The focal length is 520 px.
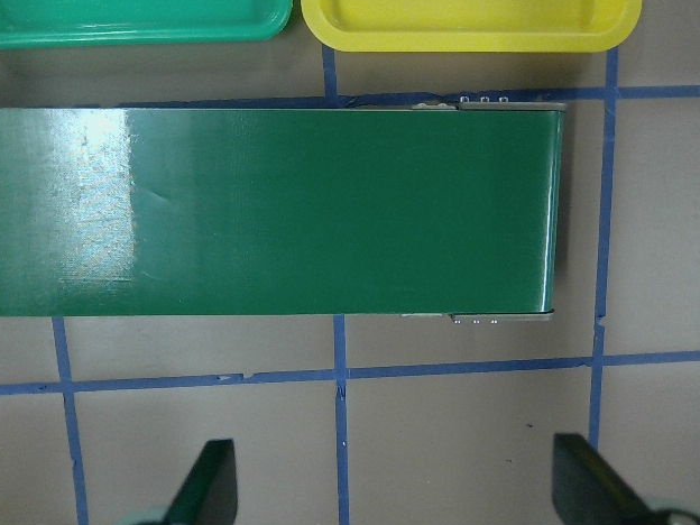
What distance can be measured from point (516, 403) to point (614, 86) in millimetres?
292

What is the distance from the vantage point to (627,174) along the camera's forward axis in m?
0.451

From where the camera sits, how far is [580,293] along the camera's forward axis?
47.0 cm

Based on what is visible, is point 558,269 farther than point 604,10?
Yes

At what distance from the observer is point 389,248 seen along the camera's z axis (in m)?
0.385

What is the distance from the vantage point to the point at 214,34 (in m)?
0.395

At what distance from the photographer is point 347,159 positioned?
37.4 cm

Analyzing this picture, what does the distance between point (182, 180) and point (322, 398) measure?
23.3 cm

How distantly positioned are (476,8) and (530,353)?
0.993 ft

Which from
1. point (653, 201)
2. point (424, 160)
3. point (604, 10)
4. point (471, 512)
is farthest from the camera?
point (471, 512)

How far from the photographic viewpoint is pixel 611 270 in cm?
46.7

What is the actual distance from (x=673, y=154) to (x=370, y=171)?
0.277 meters

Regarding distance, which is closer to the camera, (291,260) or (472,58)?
(291,260)

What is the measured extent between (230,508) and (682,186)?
18.54 inches

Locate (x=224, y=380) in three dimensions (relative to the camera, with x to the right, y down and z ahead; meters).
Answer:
(-0.113, 0.107, 0.474)

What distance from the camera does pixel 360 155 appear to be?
37.3cm

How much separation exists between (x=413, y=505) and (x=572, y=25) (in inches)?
17.83

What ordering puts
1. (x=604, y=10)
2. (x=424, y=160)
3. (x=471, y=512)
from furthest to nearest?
(x=471, y=512)
(x=604, y=10)
(x=424, y=160)

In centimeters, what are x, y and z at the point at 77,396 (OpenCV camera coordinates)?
(-24.6, 12.1, 47.2)

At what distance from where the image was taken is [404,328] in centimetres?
47.0

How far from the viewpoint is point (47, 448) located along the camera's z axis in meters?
0.481

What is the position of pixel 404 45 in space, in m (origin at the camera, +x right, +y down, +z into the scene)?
(0.042, -0.166, 0.398)

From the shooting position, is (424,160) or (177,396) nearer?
(424,160)
